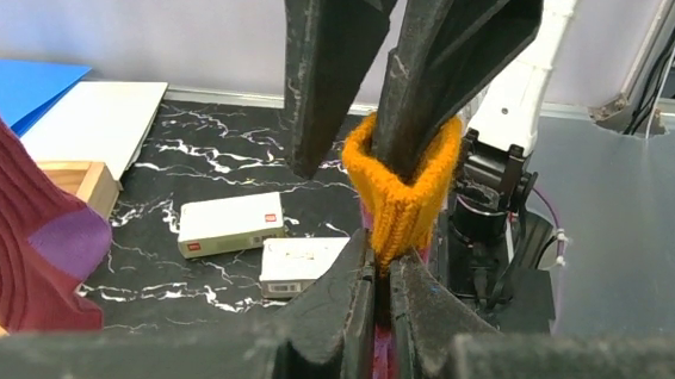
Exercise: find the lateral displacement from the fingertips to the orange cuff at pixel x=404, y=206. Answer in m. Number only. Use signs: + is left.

-0.006

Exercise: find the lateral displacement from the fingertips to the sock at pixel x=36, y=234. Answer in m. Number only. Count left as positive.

0.219

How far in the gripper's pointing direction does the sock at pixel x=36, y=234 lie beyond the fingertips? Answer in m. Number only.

0.095

